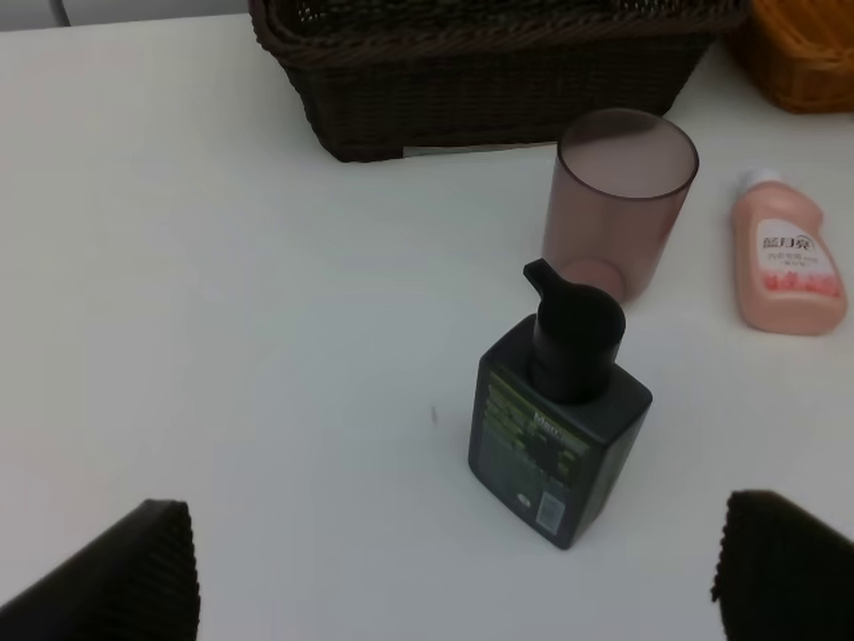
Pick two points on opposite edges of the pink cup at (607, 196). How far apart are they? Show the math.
Real size ≈ 6.9 cm
Edge pixels: (554, 173), (673, 224)
Size in pixels = √((673 - 554)² + (224 - 173)²) = 129 px
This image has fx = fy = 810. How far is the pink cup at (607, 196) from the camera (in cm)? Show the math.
Distance = focal length · real size / size in pixels = 810 · 6.9 / 129 = 43.3 cm
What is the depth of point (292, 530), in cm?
40.2
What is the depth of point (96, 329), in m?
0.476
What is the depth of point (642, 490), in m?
0.421
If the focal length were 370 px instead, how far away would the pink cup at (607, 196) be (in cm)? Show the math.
Distance = focal length · real size / size in pixels = 370 · 6.9 / 129 = 19.8 cm
